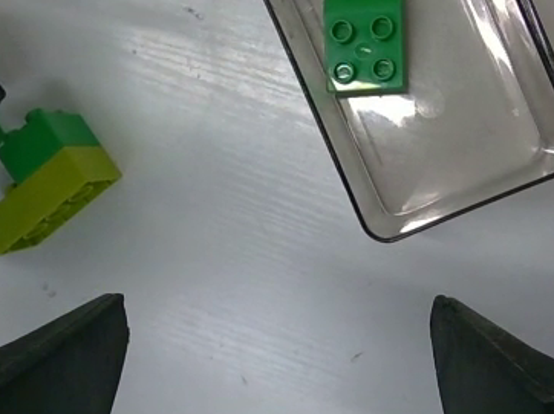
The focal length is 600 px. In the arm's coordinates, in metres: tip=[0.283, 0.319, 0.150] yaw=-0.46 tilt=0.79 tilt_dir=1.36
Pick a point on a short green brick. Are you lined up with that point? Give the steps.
Short green brick: pixel (46, 132)
Where the gripper would land, going straight down: (358, 244)
Gap right in the picture ≈ -0.135 m
Gap up in the picture ≈ 0.049 m
Picture right, in the arm's axes = (cos(yaw), sin(yaw)) = (cos(-0.46), sin(-0.46)) = (0.896, -0.444)
Picture up, in the arm's axes = (-sin(yaw), cos(yaw)) = (0.444, 0.896)
Move = gap right × picture right + gap up × picture up = -0.135 × (0.896, -0.444) + 0.049 × (0.444, 0.896) = (-0.099, 0.104) m
New position = tip + move = (0.283, 0.319) + (-0.099, 0.104) = (0.184, 0.423) m
Distance to move = √((-0.099)² + 0.104²) = 0.144 m
Lined up (within 0.02 m)? 0.144 ≥ 0.02, so no
